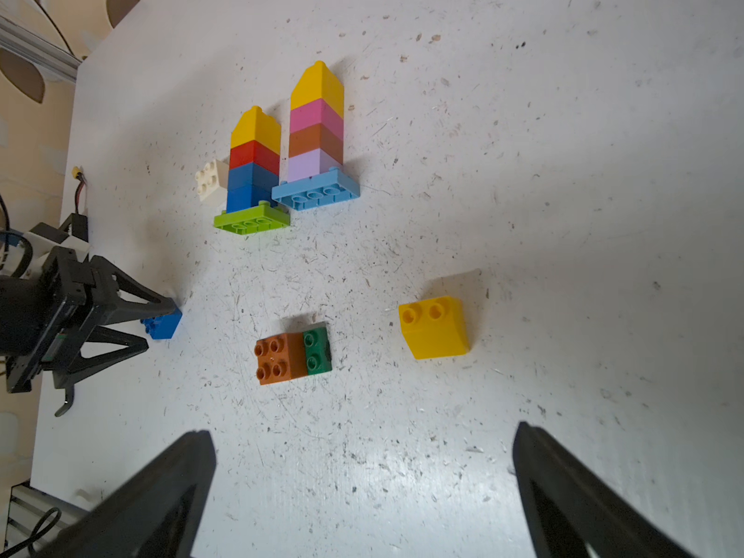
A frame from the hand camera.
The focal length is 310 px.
[request] Approaching the orange brick @ (281,357) to sweep it apart from the yellow brick @ (432,320): come at it from the left or right, in camera terms?
[reply] Right
[request] From the camera's view, which side of the yellow brick @ (432,320) should you push, right or left, to slide it away from the orange brick @ (281,357)?
[reply] Left
